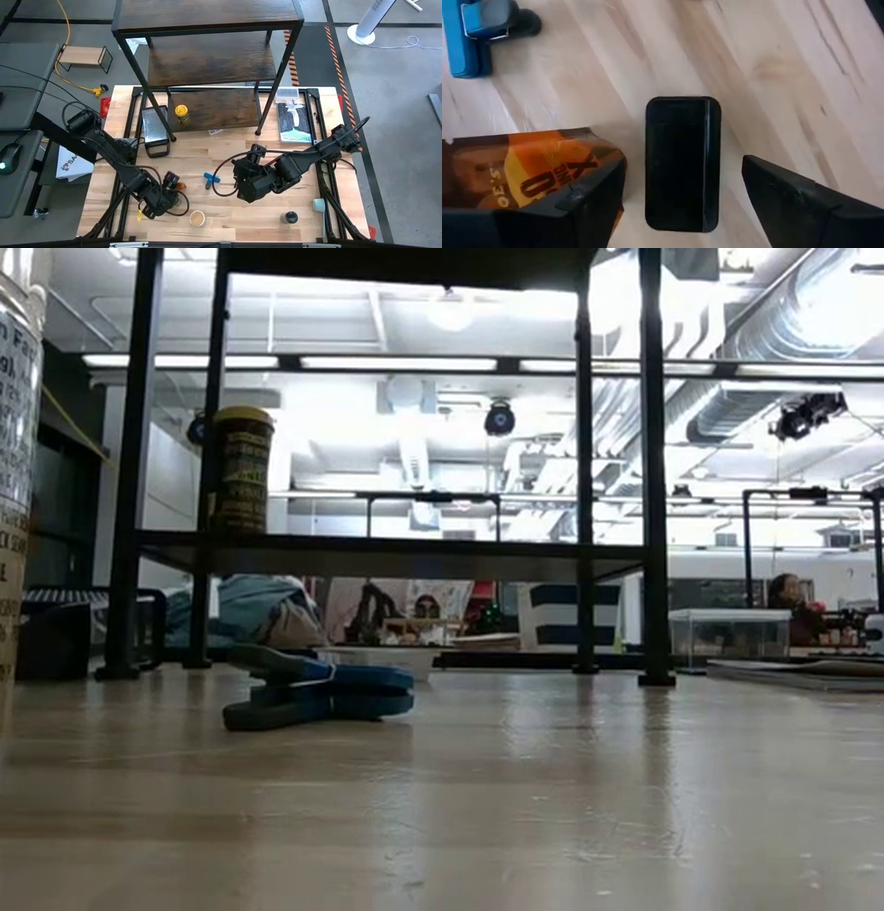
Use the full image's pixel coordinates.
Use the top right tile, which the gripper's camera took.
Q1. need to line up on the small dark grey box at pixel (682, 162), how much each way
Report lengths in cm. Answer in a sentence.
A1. The lateral and vertical move bringing the gripper in line with the small dark grey box at pixel (682, 162) is 0 centimetres to the left and 1 centimetre up.

